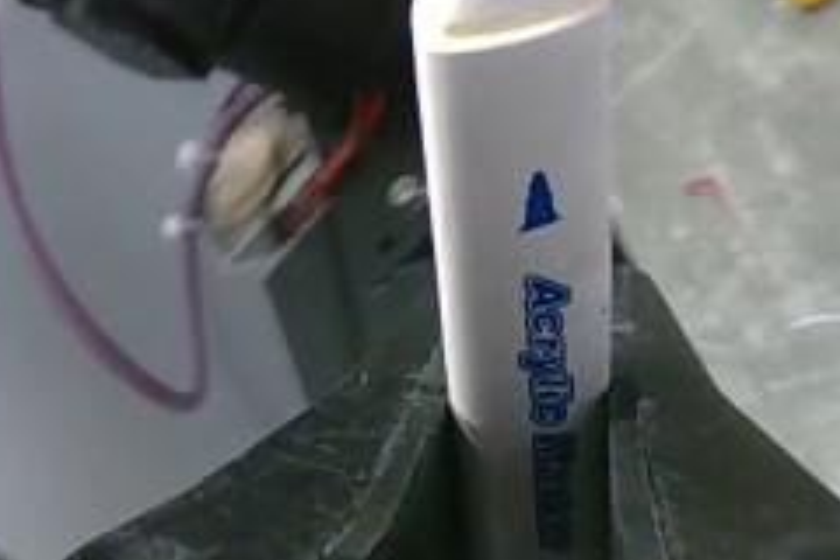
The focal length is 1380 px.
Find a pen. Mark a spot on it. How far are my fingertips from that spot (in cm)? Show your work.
Where the fingertips would meet: pixel (544, 303), depth: about 14.9 cm
Pen: pixel (509, 19), depth: about 9.0 cm
Forward = object depth - fingertip depth = 9.0 - 14.9 = -5.9 cm
Right of the fingertips: about 0.0 cm
Down from the fingertips: about -2.6 cm
Straight-line distance = sqrt(forward^2 + right^2 + down^2) = sqrt((-5.9)^2 + 0.0^2 + (-2.6)^2) = 6.4 cm
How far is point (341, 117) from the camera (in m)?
0.50
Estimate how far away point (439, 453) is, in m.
0.10
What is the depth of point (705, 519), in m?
0.08
